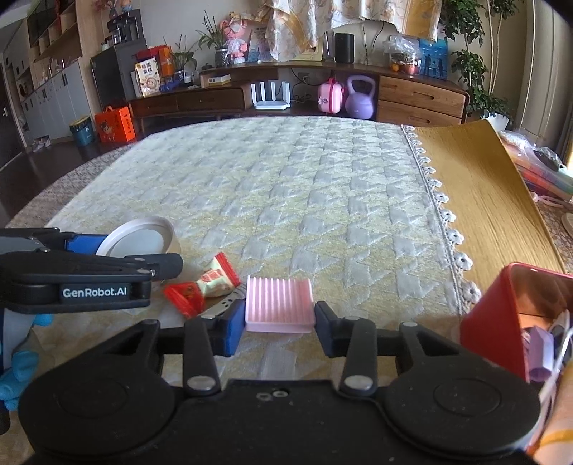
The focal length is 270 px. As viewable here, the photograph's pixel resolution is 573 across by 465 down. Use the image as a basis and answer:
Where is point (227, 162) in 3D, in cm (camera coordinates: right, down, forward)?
(-7.7, -11.5, 35.8)

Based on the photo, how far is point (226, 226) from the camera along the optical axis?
25.7 cm

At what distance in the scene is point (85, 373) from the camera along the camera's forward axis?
4.8cm

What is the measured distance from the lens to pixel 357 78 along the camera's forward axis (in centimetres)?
128.4

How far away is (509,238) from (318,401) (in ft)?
1.018

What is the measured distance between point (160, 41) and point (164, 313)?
2556 mm

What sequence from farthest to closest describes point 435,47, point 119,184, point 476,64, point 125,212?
point 435,47 > point 476,64 > point 119,184 > point 125,212

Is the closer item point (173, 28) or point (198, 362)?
point (198, 362)

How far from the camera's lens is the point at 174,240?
20.2 centimetres

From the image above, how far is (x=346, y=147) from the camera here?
0.375m

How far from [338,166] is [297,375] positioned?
0.878 ft

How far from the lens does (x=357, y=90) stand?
1.342 m

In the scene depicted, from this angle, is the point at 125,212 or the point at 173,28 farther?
the point at 173,28

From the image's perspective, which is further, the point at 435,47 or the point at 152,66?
the point at 152,66

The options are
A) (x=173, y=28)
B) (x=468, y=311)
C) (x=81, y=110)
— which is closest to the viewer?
(x=468, y=311)

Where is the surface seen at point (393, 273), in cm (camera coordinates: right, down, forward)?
(9.1, 2.4, 20.4)

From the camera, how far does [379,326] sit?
0.171 metres

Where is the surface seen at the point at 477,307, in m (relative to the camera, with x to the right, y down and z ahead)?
(0.134, 0.044, 0.143)

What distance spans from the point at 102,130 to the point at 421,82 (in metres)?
2.631

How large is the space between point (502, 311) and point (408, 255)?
11.2 cm

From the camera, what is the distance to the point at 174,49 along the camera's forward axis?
170.1 cm

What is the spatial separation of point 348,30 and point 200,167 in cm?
164.8

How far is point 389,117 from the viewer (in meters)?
1.306
